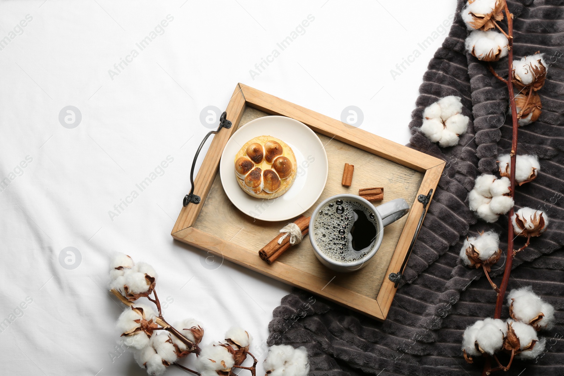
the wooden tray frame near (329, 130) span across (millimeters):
225
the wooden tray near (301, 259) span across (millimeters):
231
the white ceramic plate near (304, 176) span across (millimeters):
139
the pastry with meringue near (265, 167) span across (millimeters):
81
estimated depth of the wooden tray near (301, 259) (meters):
0.613
